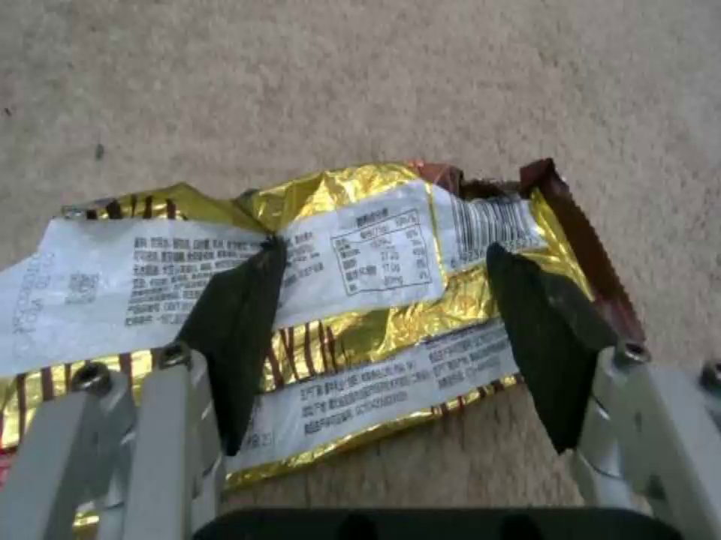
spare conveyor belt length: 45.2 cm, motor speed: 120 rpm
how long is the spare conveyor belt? The spare conveyor belt is 45.2 cm long.
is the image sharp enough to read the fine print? No, it's soft and low-res, so most of the small text is blurry.
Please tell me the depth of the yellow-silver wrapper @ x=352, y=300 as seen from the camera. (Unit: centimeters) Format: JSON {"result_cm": 14.6}
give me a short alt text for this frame Gripper over a crumpled snack wrapper
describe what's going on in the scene A shiny gold, white and brown wrapper with printed text and a barcode lies on a plain beige-grey surface. Two dark gripper fingers on light grey mounts reach in from the bottom, one on each side of its middle.
